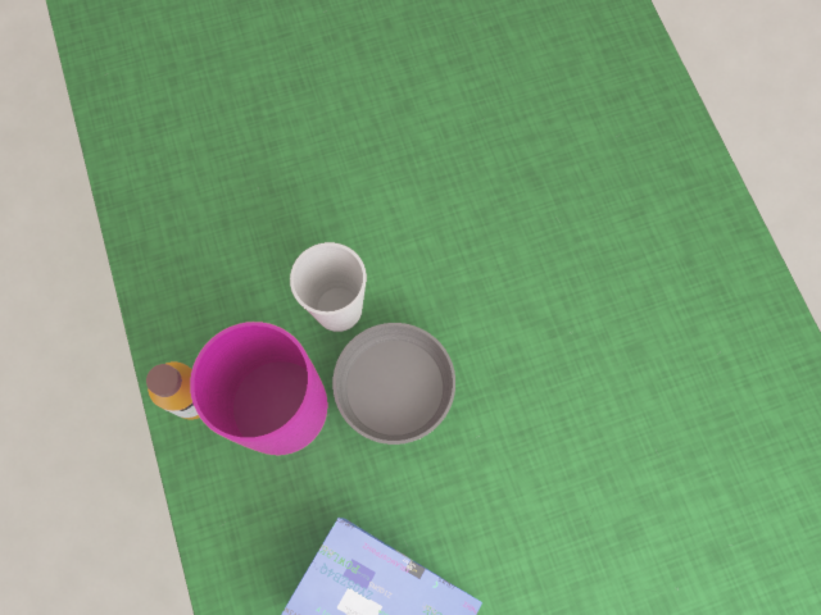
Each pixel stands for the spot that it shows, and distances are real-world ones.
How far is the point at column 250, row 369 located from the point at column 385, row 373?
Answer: approx. 144 millimetres
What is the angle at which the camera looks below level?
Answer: approx. 74°
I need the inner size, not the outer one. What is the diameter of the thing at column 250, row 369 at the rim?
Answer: approx. 101 millimetres
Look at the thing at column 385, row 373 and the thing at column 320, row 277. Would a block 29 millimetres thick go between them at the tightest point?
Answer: no
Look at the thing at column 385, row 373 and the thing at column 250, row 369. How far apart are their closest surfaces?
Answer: approx. 9 millimetres
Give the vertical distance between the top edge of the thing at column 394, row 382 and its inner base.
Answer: approx. 30 millimetres
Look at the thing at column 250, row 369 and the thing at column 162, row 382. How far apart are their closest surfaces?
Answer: approx. 19 millimetres
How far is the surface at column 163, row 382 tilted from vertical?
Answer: approx. 90°
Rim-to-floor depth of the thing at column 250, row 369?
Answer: approx. 143 millimetres
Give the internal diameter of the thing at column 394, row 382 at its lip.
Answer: approx. 122 millimetres
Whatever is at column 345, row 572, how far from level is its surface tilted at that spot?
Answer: approx. 24°
